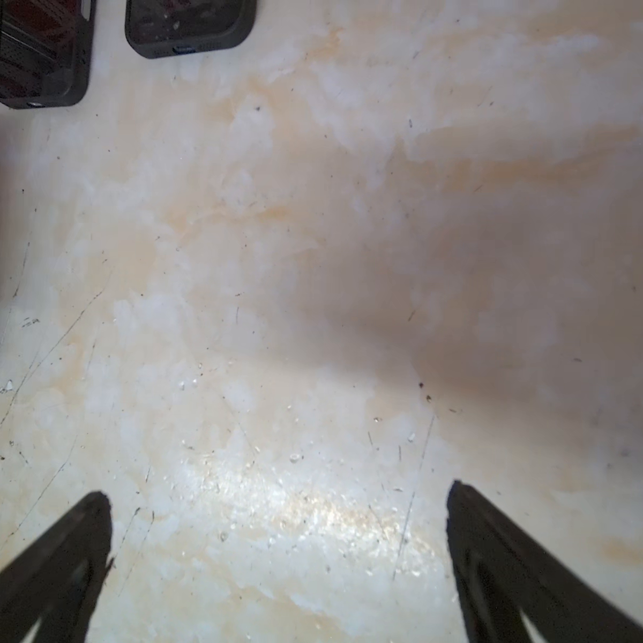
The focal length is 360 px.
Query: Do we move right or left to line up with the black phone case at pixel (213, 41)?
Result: I'd say left.
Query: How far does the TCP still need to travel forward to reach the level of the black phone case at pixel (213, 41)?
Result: The black phone case at pixel (213, 41) is 15.2 cm ahead.
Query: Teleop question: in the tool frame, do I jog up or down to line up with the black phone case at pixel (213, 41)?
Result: In gripper coordinates, the vertical direction toward the black phone case at pixel (213, 41) is up.
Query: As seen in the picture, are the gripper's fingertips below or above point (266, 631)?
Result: The gripper's fingertips appear above point (266, 631) in the picture.
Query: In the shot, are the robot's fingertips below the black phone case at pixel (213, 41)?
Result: Yes.
